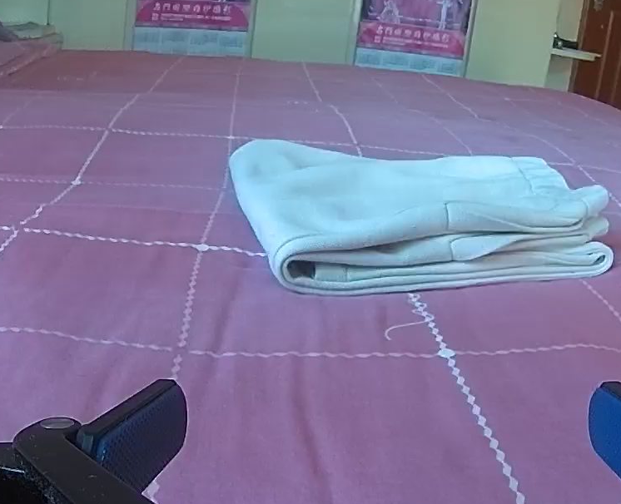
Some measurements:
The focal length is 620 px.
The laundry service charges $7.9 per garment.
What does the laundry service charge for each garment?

The laundry service charges $7.9 per garment.

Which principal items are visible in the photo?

Bedspread, pale fabric item, gripper jaws, wall posters

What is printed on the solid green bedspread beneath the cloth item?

The bedspread is not solid green; it is pinkish-purple with a grid of pale lines.

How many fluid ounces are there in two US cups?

16 US fluid ounces

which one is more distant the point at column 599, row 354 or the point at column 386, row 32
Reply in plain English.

The more distant is the point at column 386, row 32.

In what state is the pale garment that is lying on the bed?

The pale garment is neatly folded.

